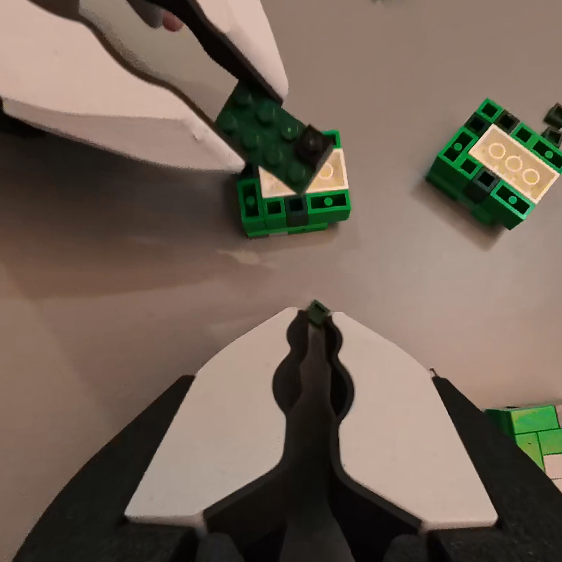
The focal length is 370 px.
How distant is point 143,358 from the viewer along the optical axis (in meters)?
0.146

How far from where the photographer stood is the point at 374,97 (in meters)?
0.174

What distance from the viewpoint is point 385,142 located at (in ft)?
0.549

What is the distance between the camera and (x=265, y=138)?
0.374ft

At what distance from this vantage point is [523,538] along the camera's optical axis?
5.0 centimetres

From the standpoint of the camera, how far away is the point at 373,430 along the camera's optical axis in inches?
2.91

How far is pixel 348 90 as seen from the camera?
17.6 cm

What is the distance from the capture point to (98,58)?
0.328 feet

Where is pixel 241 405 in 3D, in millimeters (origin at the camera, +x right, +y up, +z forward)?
(-9, -29, 83)

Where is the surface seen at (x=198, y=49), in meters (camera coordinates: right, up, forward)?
(-0.033, 0.097, 0.186)

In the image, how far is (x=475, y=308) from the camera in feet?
0.467
